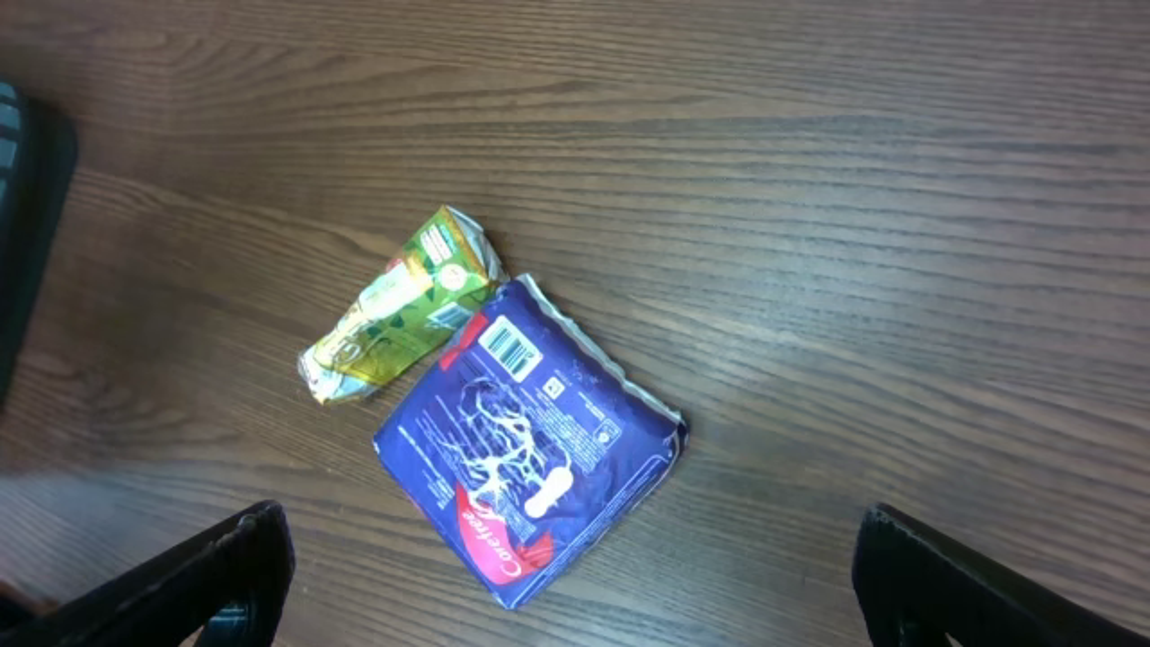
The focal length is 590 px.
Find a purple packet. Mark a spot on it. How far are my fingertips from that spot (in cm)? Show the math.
Where the fingertips would meet: pixel (568, 534), depth ≈ 9.5 cm
Purple packet: pixel (529, 443), depth ≈ 28.5 cm
Forward = object depth - fingertip depth = 28.5 - 9.5 = 19.0 cm
Right of the fingertips ≈ -2.0 cm
Down from the fingertips ≈ 2.5 cm
Total distance = sqrt(forward^2 + right^2 + down^2) = sqrt(19.0^2 + (-2.0)^2 + 2.5^2) = 19.3 cm
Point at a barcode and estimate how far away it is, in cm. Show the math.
Pixel: (505, 342)
Edges: (488, 327), (530, 369)
Apparent size = sqrt((530 - 488)^2 + (369 - 327)^2) = 59 px
Actual size ≈ 3.0 cm
Distance from the camera = focal length * actual size / apparent size = 590 * 3.0 / 59 = 30.0 cm
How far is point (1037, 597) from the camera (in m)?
0.063
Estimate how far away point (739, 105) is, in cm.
32.4
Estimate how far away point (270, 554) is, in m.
0.089
